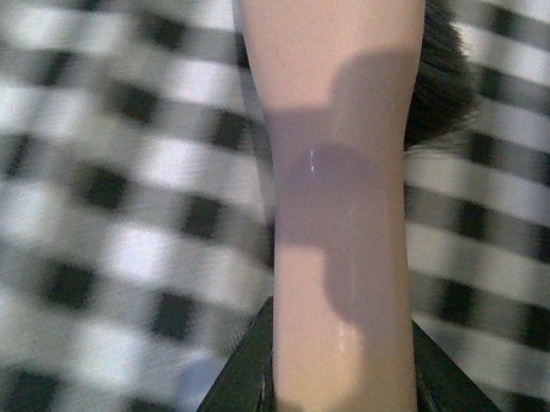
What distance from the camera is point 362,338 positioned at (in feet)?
0.242

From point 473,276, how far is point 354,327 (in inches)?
2.60

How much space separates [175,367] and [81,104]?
2.80 inches

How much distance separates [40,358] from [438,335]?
96mm

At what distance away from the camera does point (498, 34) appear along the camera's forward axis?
0.150m

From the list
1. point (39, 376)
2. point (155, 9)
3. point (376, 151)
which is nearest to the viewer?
point (376, 151)

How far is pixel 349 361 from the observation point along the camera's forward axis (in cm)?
7.2

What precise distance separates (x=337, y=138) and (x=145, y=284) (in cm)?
6.1

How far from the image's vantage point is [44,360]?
4.37 inches

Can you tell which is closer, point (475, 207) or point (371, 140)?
point (371, 140)

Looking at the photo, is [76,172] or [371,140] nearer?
[371,140]

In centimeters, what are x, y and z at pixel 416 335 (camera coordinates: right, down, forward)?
(2.5, 2.3, 8.4)

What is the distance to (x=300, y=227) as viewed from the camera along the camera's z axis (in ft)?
0.271

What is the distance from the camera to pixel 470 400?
0.070 metres

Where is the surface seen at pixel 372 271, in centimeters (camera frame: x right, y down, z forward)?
(1.6, 1.1, 7.8)

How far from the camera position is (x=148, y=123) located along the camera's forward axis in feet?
0.427

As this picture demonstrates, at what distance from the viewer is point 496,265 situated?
12.8 cm
